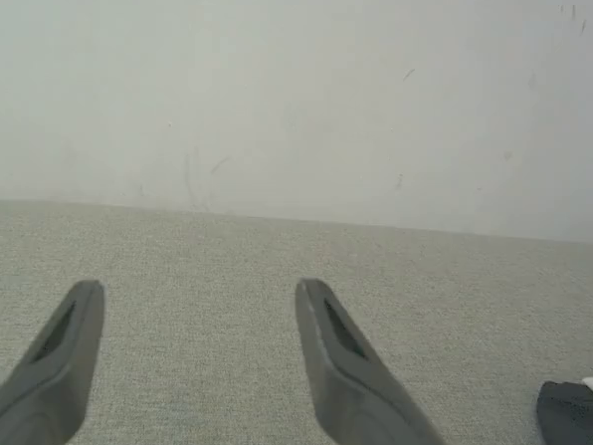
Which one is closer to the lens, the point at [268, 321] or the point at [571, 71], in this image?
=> point at [268, 321]
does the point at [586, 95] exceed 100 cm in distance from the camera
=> no
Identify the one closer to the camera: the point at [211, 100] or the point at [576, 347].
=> point at [576, 347]
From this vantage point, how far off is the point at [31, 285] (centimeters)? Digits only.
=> 31.4
